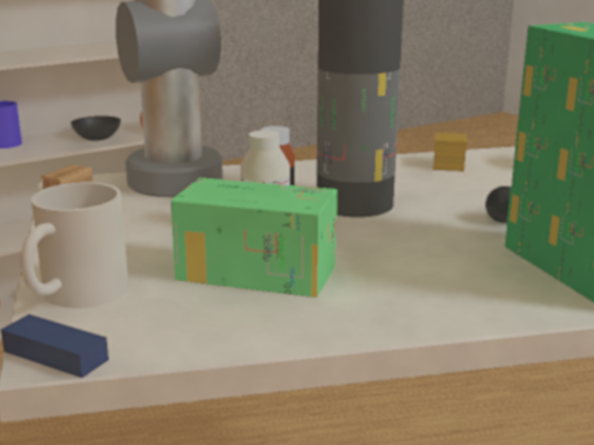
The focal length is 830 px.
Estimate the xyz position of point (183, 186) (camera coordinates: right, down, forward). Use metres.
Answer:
(-0.132, -0.042, 0.968)

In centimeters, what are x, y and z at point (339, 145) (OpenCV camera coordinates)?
(4.4, -8.1, 88.8)

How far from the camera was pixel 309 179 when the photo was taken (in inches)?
40.90

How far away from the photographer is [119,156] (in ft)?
7.599

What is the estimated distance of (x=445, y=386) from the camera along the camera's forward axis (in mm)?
1866

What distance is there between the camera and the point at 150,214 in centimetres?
91.8

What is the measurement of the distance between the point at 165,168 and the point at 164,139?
0.116ft

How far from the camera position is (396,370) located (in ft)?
2.132

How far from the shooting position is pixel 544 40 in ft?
2.420

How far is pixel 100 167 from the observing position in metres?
2.294

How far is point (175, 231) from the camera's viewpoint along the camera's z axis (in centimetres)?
73.7

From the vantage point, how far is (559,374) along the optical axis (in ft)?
6.300

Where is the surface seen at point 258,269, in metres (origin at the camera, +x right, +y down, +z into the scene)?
(-0.034, 0.041, 0.727)
